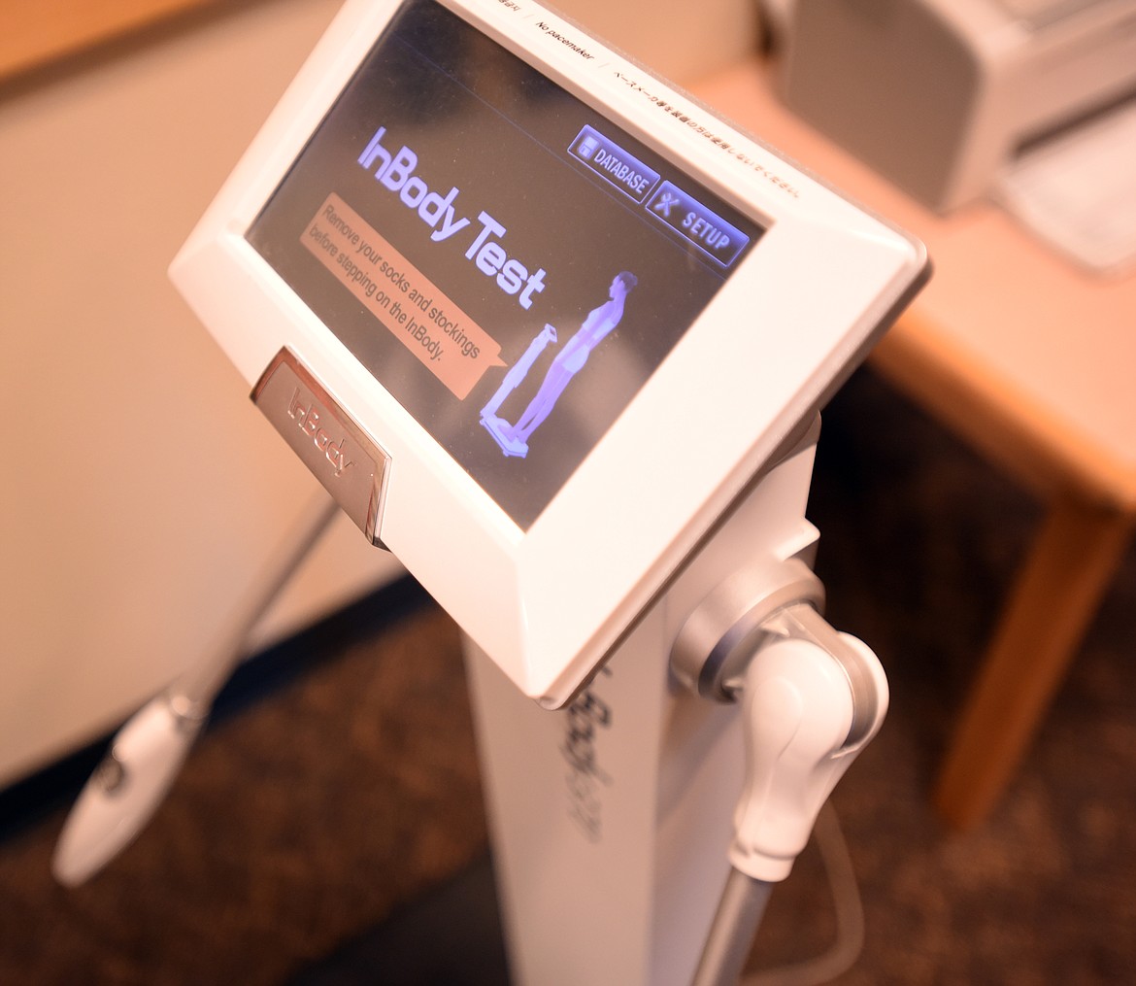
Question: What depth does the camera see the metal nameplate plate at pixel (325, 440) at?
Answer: About 40.0 cm

